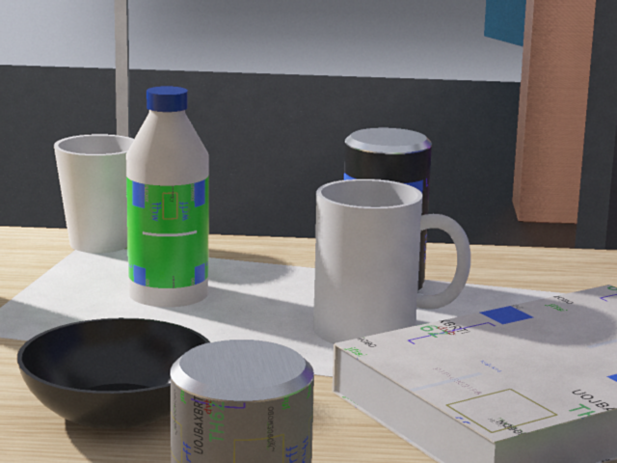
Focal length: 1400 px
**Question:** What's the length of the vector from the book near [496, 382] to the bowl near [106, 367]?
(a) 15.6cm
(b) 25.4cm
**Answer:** (b) 25.4cm

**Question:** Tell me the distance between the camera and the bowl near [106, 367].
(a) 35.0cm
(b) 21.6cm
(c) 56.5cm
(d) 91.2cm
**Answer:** (d) 91.2cm

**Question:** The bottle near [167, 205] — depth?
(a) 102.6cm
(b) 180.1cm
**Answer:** (a) 102.6cm

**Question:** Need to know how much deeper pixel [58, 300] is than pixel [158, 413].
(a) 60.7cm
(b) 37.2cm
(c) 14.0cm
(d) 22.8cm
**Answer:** (d) 22.8cm

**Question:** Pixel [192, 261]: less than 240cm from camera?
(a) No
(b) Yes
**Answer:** (b) Yes

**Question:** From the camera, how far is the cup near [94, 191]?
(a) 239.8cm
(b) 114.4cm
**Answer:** (b) 114.4cm

